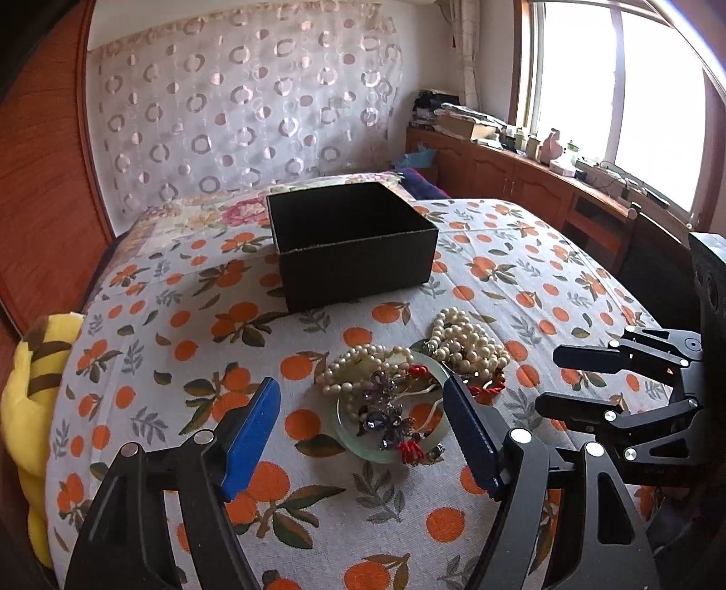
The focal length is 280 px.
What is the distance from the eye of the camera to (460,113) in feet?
4.661

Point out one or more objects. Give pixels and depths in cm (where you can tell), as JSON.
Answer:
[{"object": "open black box", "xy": [349, 245], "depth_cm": 19.2}, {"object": "yellow plush toy", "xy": [27, 390]}, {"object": "circle-pattern curtain", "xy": [245, 105], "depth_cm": 140.9}, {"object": "pale green jade bangle", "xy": [365, 449]}]

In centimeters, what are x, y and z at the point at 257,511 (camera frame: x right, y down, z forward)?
(-5.5, 10.6, 11.0)

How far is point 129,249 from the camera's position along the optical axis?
28.66 inches

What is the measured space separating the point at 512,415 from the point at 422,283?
0.141 meters

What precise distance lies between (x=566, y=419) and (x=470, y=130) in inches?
72.82

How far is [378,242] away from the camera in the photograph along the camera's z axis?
199 mm

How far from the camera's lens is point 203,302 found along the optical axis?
0.226m

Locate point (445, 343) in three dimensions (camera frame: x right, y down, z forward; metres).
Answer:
(0.058, 0.024, 0.188)

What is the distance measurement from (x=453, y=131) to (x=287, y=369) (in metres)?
1.969

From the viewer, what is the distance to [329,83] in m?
1.506

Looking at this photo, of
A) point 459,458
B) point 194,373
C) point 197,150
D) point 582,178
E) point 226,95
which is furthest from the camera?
point 197,150

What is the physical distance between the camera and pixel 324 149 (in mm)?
1858

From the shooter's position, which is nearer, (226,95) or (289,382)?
(289,382)

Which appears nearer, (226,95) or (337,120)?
(226,95)

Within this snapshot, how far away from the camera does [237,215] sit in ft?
3.309

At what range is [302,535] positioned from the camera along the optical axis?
0.103 meters

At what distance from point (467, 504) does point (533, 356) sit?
0.417 feet
